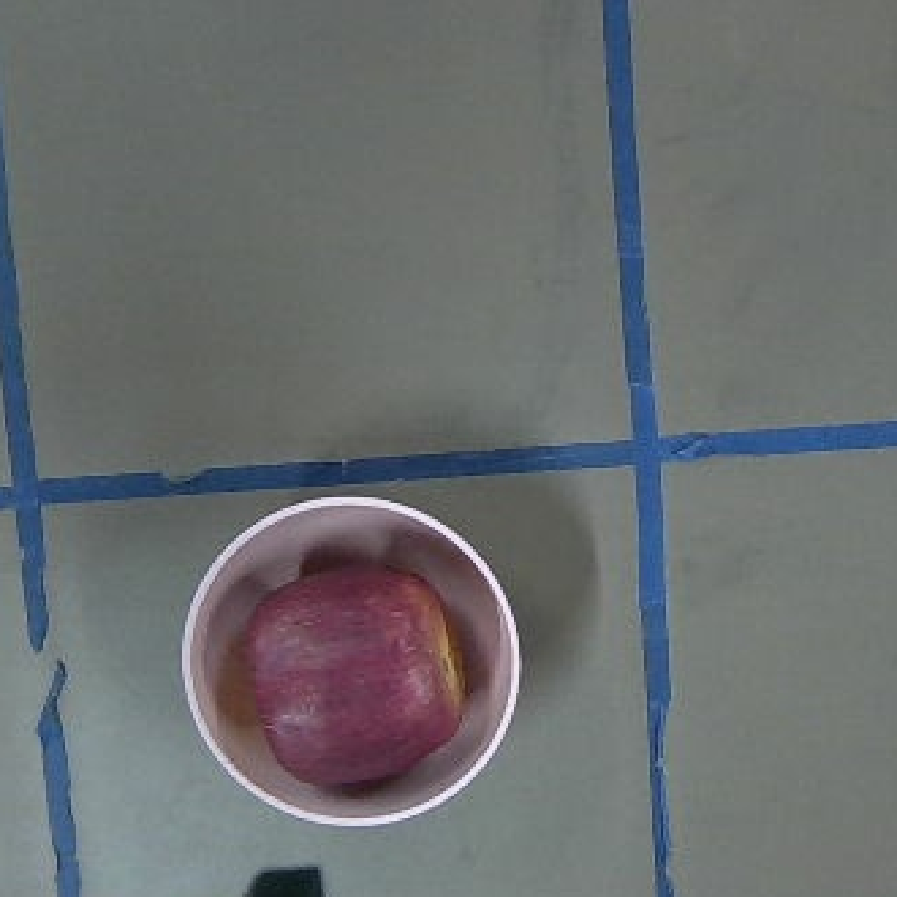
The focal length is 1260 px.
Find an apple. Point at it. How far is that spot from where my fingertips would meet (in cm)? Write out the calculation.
Where the fingertips would meet: at (702, 890), depth ~ 16.0 cm
Apple: at (352, 656), depth ~ 44.1 cm
Ahead = object depth - fingertip depth = 44.1 - 16.0 = 28.1 cm
Right of the fingertips ~ -10.1 cm
Down from the fingertips ~ 1.9 cm
Distance = sqrt(ahead**2 + right**2 + down**2) = sqrt(28.1**2 + (-10.1)**2 + 1.9**2) = 29.9 cm
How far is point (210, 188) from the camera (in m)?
0.485
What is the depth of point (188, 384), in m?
0.493
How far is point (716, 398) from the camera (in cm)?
49.5
